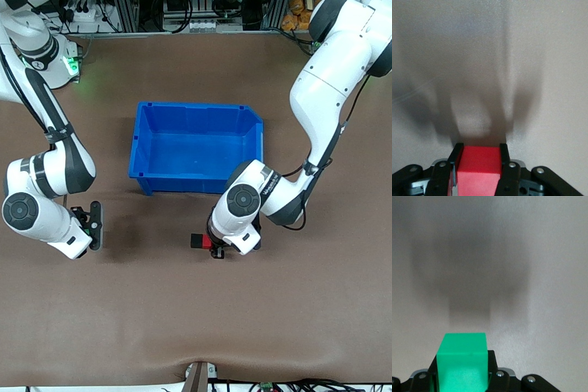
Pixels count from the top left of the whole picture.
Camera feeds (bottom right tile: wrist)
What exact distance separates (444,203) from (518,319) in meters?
0.164

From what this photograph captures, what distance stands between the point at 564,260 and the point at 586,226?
4.4cm

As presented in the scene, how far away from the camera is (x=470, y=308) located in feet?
0.701

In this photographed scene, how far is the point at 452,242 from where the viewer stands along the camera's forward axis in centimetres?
20.8

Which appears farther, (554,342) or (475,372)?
(554,342)

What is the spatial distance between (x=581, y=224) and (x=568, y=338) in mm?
131

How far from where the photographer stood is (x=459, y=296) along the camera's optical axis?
0.698 ft

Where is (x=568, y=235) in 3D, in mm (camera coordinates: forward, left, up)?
(205, -88, 66)

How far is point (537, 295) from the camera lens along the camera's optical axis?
211mm

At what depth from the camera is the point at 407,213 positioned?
20.7cm

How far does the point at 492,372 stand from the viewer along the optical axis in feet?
0.391

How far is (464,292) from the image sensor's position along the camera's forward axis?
212 millimetres

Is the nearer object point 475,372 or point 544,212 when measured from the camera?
point 475,372

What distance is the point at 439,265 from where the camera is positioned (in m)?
0.211

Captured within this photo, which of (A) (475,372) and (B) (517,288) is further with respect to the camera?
(B) (517,288)

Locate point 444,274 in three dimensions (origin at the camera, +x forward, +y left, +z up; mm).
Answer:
(211, 55, 24)

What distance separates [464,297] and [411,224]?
110mm
